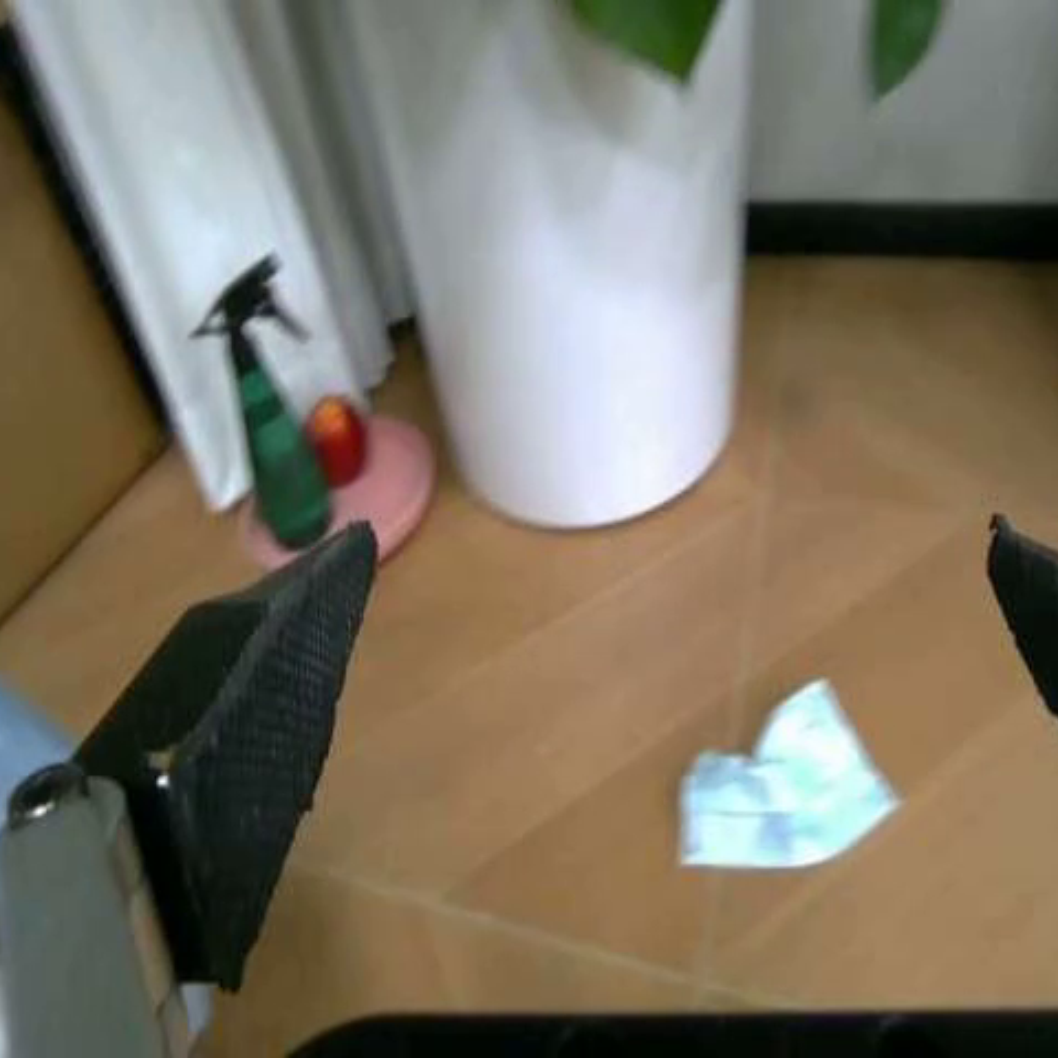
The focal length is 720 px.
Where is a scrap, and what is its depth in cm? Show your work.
Pixel: (787, 785)
Endpoints: (682, 857), (864, 744)
Size in the image = √((864 − 682)² + (857 − 744)²) = 214 px
Real size ≈ 16.2 cm
Depth = focal length × real size ÷ size in the image = 720 × 16.2 ÷ 214 = 54.5 cm
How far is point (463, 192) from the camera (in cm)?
59.4
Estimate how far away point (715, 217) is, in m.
0.654
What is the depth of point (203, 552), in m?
0.811
